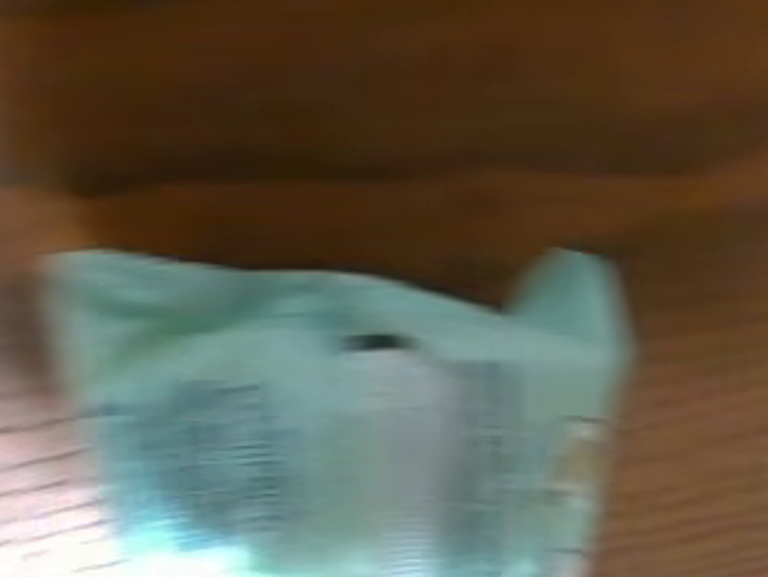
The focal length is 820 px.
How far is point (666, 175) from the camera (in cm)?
14.1
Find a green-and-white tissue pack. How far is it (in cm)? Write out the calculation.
Pixel: (348, 422)
Endpoints: (123, 543), (591, 546)
Apparent size = √((591 - 123)² + (546 - 543)²) = 468 px
Physical size ≈ 8.7 cm
Depth = focal length × physical size / apparent size = 820 × 8.7 / 468 = 15.2 cm
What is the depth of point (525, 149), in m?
0.136
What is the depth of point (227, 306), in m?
0.132
